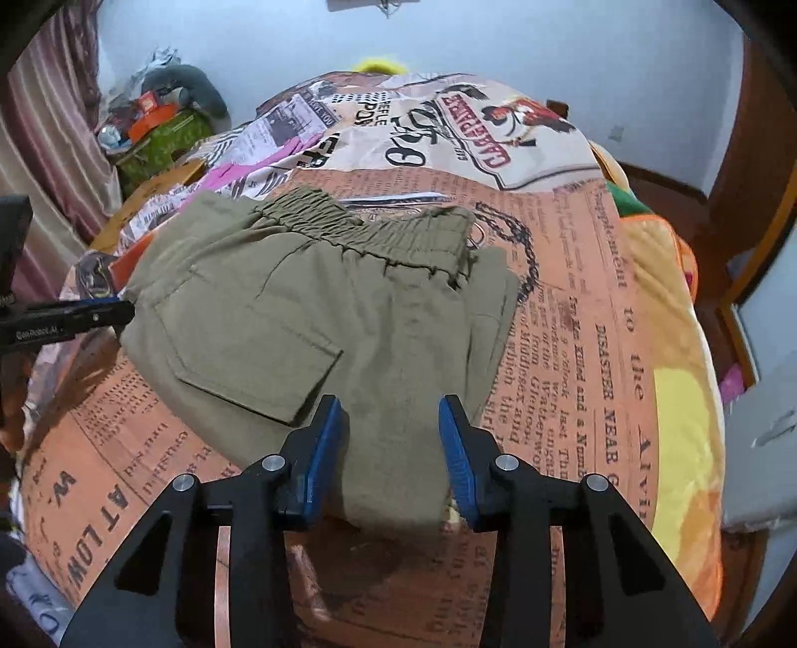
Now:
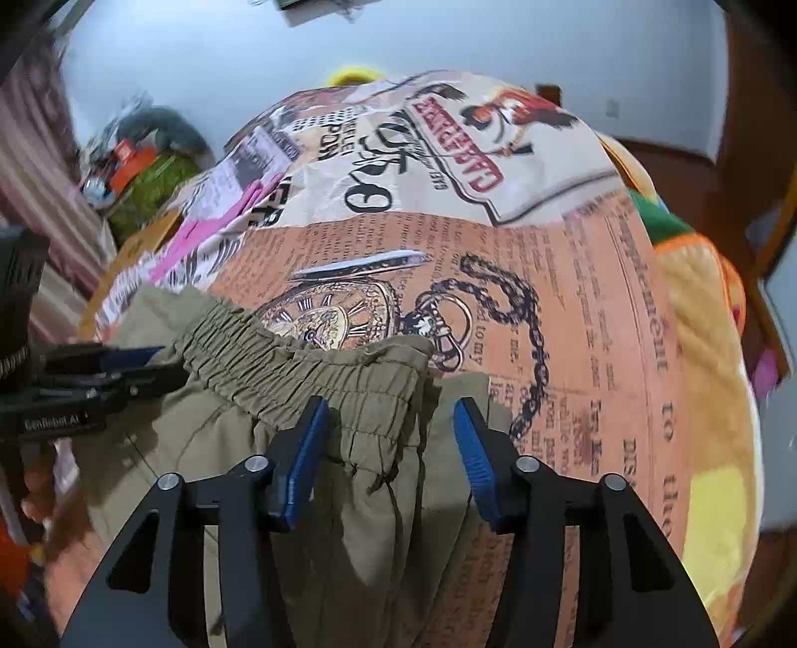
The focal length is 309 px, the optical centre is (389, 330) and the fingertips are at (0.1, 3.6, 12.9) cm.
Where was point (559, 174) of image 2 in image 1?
[554, 162]
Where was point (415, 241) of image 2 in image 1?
[442, 188]
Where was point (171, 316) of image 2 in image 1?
[233, 211]
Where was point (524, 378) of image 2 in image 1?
[522, 271]
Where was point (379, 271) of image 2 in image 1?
[413, 204]
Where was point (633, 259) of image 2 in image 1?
[603, 221]
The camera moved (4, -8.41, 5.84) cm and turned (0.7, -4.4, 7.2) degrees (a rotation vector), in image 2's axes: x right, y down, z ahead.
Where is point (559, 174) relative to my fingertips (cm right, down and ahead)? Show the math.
Match in image 1: (554, 162)
Lens distortion: too large to triangulate
Depth by eye: about 23.2 cm
Right of the camera: about 16.1 cm
Down from the camera: about -14.8 cm
Offset = (right, down, depth) - fingertips = (16.1, -14.8, 23.2) - (0.1, 3.6, 12.9) = (16.0, -18.4, 10.3) cm
Is that point where the fingertips would close? no
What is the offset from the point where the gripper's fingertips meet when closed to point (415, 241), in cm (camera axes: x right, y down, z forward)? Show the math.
Match in image 1: (442, 188)
Lens distortion: too large to triangulate
Depth by eye: about 24.4 cm
Right of the camera: about 2.1 cm
Down from the camera: about -7.3 cm
Offset = (right, down, depth) - fingertips = (2.1, -7.3, 24.4) - (0.1, 3.6, 12.9) = (2.0, -10.9, 11.5) cm
Is that point where the fingertips would close? no
